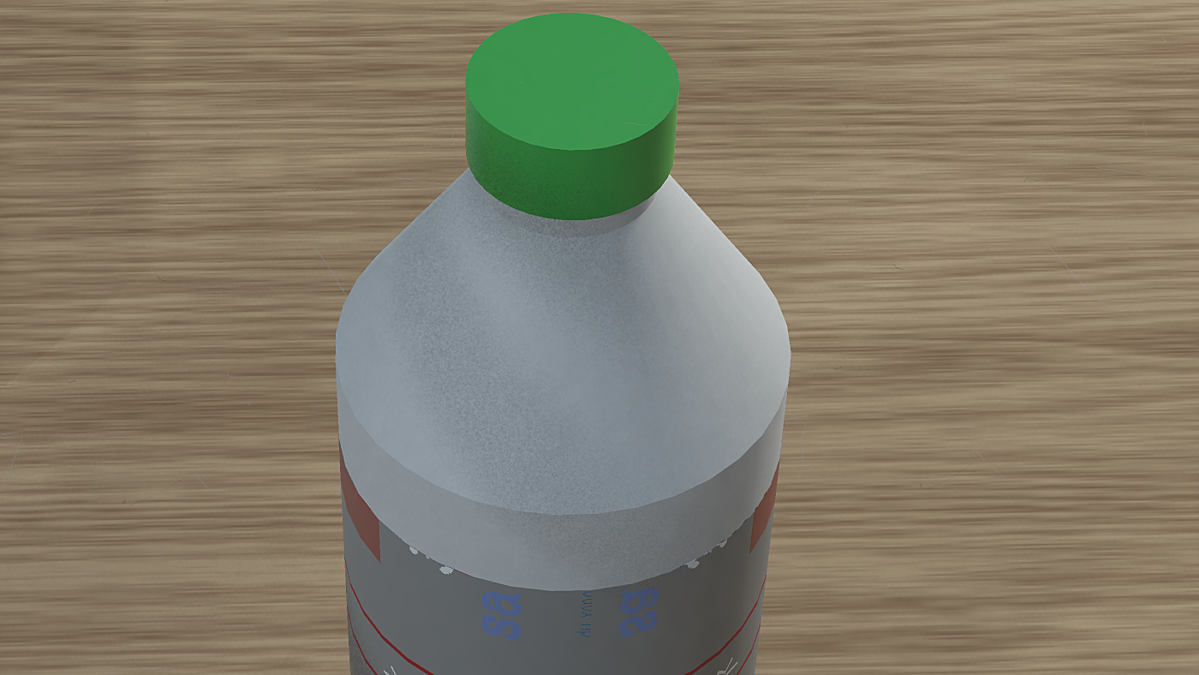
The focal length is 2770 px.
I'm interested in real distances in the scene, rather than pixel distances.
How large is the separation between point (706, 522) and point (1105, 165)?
0.258 metres

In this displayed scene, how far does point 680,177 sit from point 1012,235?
76mm

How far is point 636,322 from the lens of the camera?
1.304 ft

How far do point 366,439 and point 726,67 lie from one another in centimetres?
27.0

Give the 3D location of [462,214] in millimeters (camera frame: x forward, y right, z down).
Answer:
(402, -20, -18)

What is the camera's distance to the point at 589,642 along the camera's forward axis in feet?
1.386

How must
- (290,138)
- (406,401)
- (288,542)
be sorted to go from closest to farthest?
1. (406,401)
2. (288,542)
3. (290,138)

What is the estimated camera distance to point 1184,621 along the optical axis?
1.793ft

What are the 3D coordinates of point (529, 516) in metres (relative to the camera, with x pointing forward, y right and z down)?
(0.402, -0.010, 0.026)

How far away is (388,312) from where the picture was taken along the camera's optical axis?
412mm

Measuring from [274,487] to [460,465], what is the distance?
16.8 centimetres

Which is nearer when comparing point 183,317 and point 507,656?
point 507,656

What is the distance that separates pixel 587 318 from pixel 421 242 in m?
0.031

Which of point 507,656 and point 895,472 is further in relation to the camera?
point 895,472

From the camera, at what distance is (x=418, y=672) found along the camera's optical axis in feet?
1.441

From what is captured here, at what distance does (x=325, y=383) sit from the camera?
58.4cm

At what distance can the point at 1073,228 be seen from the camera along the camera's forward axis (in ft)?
2.055

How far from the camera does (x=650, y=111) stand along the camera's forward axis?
1.261ft

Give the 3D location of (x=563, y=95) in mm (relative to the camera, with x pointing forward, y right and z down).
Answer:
(386, -5, -34)

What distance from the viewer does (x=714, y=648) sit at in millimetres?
440

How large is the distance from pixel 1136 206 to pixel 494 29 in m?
0.159

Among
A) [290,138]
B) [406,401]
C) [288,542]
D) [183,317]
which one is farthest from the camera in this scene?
[290,138]

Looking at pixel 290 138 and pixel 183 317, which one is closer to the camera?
pixel 183 317
